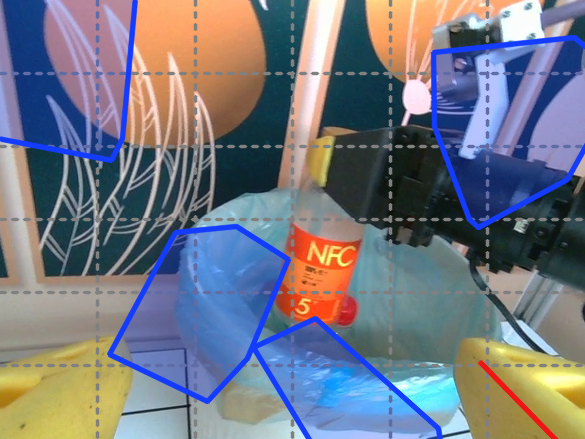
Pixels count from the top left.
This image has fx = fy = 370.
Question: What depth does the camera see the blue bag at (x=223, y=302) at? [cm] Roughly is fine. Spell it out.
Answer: Twenty-five centimetres.

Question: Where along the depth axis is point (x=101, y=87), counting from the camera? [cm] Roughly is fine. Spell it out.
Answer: Forty-one centimetres.

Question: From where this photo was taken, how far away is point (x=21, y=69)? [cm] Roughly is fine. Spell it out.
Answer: Thirty-eight centimetres.

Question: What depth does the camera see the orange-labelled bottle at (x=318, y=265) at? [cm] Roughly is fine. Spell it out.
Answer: Twenty-eight centimetres.

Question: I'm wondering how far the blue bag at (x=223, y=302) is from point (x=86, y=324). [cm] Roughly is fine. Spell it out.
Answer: Forty-two centimetres.

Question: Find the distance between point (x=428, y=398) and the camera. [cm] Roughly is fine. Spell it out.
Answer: Twenty-one centimetres.

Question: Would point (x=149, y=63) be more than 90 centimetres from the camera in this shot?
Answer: No.

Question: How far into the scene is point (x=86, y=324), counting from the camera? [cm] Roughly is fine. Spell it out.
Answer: Fifty-five centimetres.

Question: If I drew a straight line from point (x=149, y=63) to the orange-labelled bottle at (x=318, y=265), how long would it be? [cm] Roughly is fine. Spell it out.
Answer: Thirty-one centimetres.

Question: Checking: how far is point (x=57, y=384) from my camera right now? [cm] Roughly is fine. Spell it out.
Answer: Seven centimetres.

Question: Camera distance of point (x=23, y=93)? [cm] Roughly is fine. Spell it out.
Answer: Thirty-nine centimetres.

